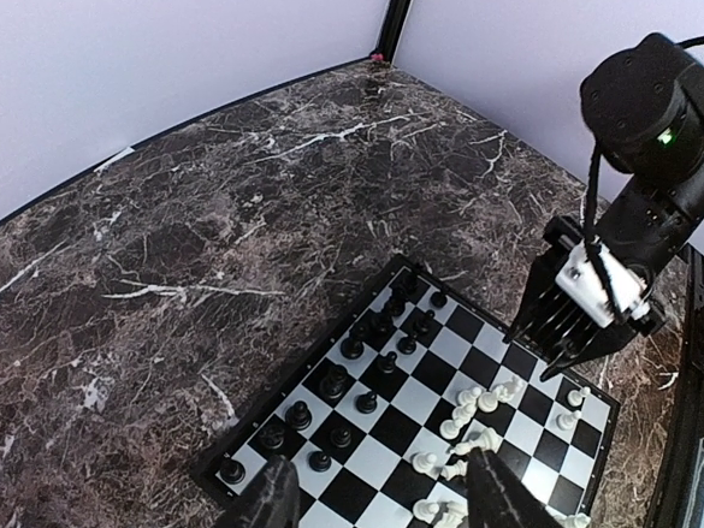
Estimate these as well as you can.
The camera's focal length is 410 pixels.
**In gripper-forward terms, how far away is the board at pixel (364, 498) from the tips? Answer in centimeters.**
about 10.2 cm

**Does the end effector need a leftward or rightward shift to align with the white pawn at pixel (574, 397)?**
right

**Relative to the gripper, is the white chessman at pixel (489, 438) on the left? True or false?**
false

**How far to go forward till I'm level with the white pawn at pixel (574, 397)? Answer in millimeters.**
about 196 mm

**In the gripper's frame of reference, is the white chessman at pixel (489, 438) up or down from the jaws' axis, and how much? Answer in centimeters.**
down: 16.0 cm

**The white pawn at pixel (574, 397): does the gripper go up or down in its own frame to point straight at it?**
down

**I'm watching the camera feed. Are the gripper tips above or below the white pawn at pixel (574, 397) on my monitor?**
below

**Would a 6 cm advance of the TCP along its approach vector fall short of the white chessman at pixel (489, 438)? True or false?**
true

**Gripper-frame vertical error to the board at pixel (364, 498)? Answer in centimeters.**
down: 17.4 cm

